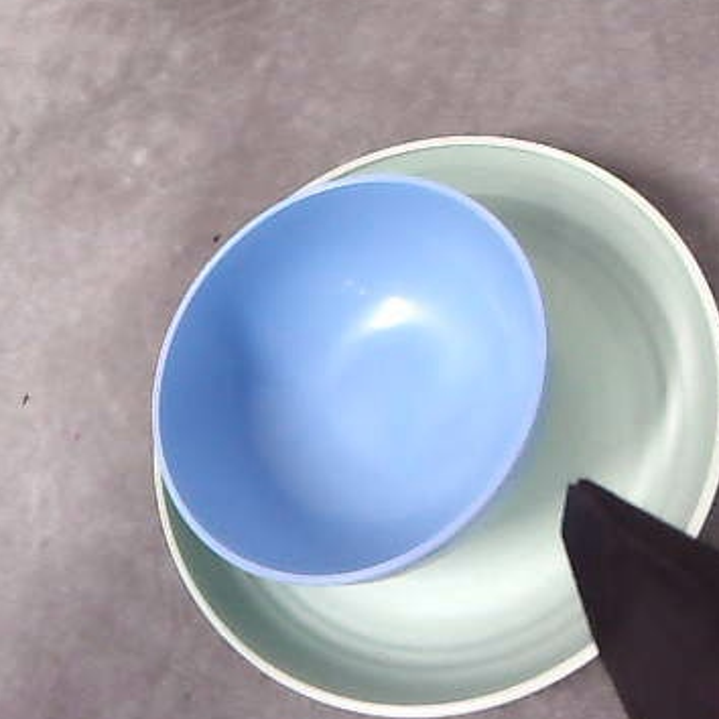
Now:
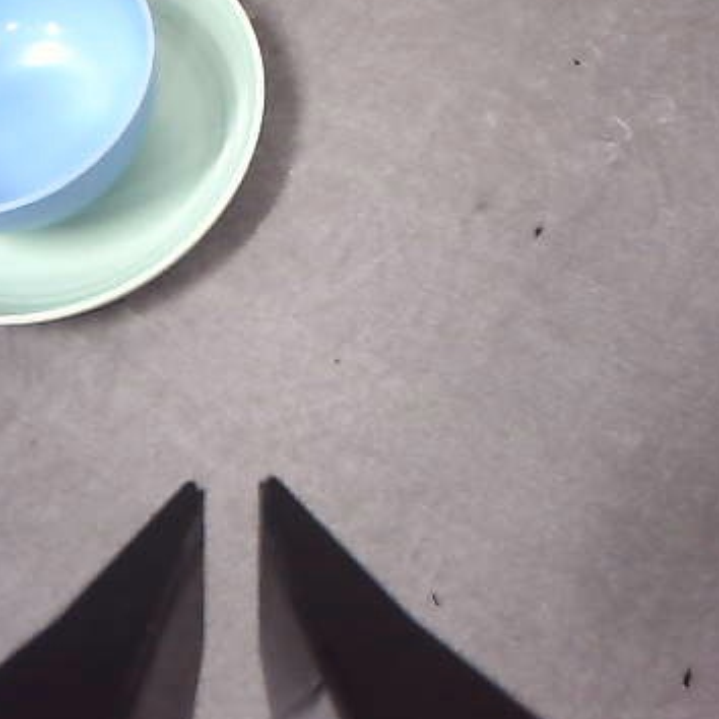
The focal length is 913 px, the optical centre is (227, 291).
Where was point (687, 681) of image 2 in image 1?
out of view
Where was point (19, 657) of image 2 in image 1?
on the gripper
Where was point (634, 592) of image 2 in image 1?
out of view
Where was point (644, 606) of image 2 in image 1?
out of view
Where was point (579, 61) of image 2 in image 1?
out of view
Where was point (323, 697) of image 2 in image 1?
on the gripper
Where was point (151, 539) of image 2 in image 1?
on the gripper
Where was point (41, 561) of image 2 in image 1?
out of view
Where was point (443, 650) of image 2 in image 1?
on the gripper
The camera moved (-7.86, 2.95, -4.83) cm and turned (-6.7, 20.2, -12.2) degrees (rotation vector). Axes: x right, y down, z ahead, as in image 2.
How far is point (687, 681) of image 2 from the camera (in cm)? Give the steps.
Same point in image 1: out of view, so can't triangulate
Depth ≈ 29.8 cm
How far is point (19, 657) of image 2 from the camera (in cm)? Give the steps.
Same point in image 1: it moves with the camera, so can't triangulate
Depth ≈ 8.0 cm
